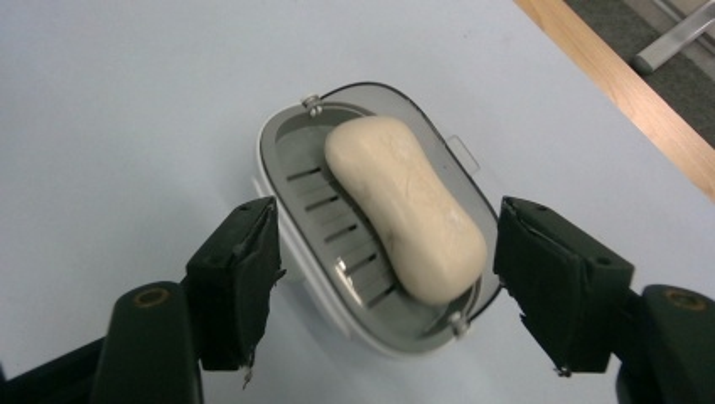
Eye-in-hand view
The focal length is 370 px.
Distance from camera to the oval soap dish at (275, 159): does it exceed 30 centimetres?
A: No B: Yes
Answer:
A: No
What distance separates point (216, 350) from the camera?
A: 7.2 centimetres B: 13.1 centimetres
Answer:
A: 7.2 centimetres
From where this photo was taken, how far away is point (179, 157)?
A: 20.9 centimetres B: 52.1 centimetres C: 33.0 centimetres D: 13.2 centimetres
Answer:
A: 20.9 centimetres
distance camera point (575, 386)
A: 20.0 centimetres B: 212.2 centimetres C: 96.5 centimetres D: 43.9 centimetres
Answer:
A: 20.0 centimetres
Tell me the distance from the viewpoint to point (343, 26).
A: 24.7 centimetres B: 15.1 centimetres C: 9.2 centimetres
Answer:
A: 24.7 centimetres
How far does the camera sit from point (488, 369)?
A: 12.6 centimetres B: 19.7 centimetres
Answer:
B: 19.7 centimetres
